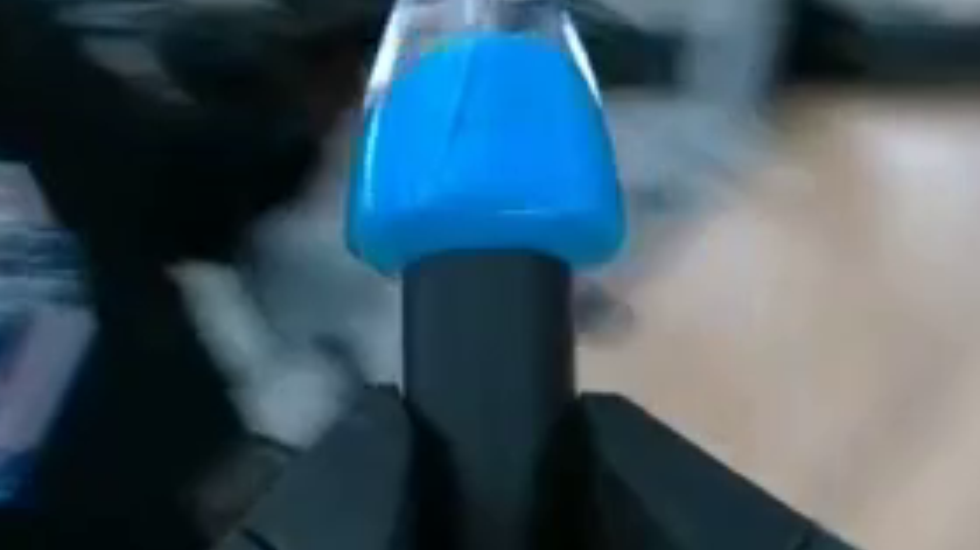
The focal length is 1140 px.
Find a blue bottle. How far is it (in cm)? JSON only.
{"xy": [484, 176], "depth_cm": 10.0}
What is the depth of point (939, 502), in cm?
39.0
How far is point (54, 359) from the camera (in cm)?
60.1
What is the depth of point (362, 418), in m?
0.097
